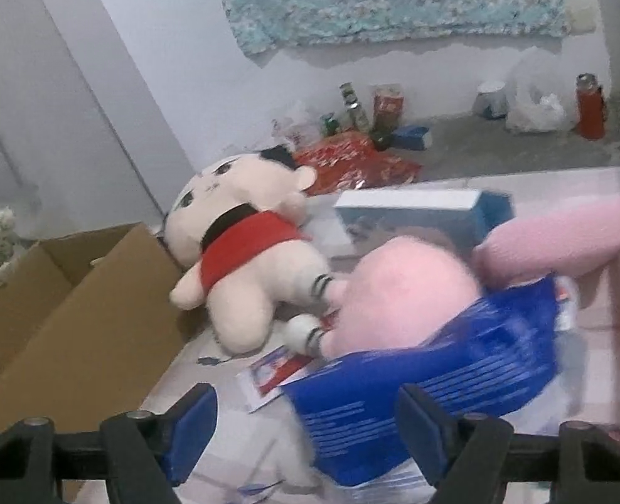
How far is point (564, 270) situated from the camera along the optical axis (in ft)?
0.821

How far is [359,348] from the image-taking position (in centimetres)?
27.2

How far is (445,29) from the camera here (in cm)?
147.1

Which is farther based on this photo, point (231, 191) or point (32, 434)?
point (231, 191)

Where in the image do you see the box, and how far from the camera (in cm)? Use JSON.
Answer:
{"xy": [47, 332], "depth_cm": 33.9}

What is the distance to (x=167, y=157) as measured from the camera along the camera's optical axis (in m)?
1.722

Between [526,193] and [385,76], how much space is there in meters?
1.463

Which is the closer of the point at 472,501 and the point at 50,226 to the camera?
the point at 472,501

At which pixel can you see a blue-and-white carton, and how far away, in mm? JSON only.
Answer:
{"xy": [423, 211], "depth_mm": 333}

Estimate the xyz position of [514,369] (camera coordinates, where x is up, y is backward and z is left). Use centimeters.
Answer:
(-4.9, -18.4, -8.9)

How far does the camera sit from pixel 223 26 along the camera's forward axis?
1786 mm

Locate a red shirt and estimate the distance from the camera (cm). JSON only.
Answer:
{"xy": [246, 251], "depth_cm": 38.1}

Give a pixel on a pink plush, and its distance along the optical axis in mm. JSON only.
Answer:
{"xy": [416, 281], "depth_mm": 271}

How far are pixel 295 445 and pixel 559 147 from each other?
1375 mm

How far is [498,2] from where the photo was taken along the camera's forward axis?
1.321 metres

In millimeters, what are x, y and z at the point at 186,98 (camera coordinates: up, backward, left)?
(589, -1676, 463)

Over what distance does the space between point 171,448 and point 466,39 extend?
67.23 inches

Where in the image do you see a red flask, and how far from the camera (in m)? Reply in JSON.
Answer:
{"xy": [590, 105], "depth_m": 1.208}

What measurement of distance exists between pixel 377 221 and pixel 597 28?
4.767ft

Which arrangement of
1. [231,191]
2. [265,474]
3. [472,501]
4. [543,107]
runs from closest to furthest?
[472,501], [265,474], [231,191], [543,107]

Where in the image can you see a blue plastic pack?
(423, 381)

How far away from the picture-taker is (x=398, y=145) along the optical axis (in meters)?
1.743

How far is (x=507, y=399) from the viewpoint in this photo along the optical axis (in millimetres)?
182
